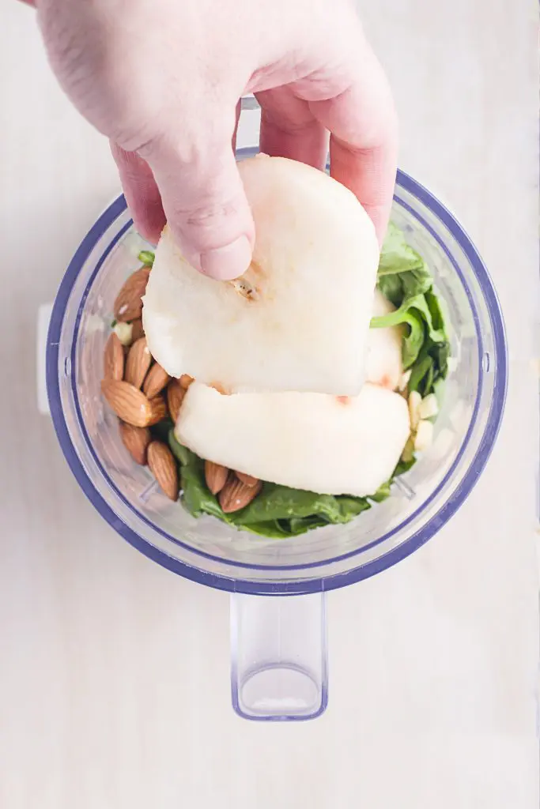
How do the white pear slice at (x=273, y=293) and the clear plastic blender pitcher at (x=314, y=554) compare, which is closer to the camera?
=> the white pear slice
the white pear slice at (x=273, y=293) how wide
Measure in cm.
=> around 6.5cm
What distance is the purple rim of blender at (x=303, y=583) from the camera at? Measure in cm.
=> around 38.5cm
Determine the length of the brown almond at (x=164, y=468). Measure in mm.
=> around 21mm
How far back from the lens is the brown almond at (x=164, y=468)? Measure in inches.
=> around 16.0in
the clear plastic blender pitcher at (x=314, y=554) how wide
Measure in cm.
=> around 13.7cm
